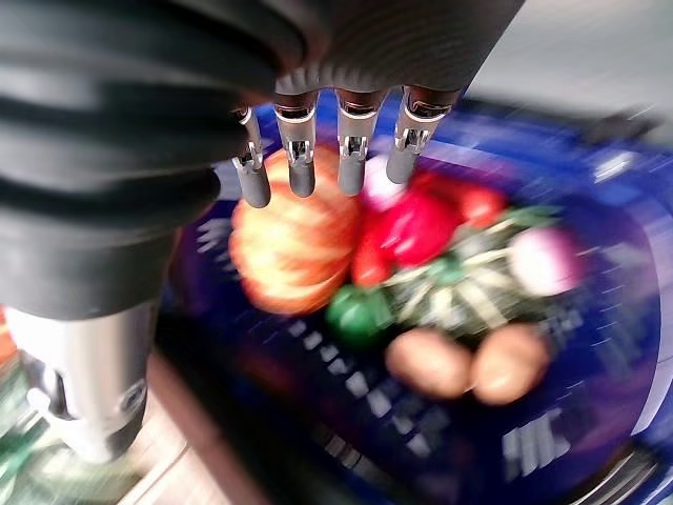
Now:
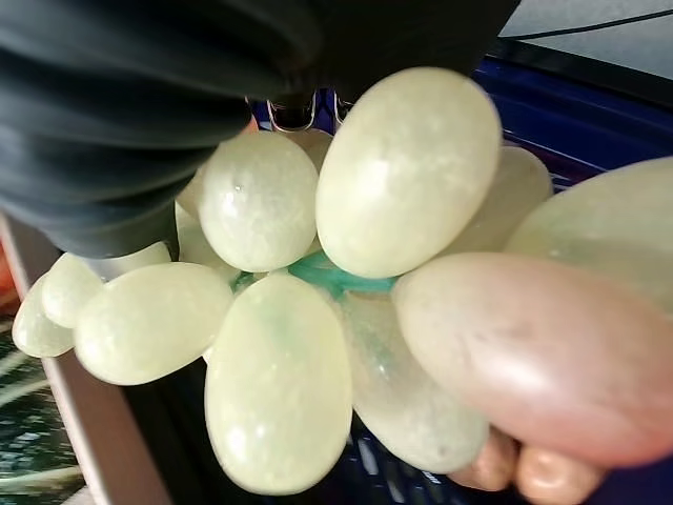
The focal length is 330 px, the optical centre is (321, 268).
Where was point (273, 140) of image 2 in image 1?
moved
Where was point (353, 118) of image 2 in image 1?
moved
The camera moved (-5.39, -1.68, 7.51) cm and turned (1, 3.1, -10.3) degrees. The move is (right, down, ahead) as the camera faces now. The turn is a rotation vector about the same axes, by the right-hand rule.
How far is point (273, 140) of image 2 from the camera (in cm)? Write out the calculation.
Match in image 1: it moved, so can't triangulate
Depth ≈ 7.7 cm
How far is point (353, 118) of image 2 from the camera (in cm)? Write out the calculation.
Match in image 1: it moved, so can't triangulate
Depth ≈ 6.7 cm
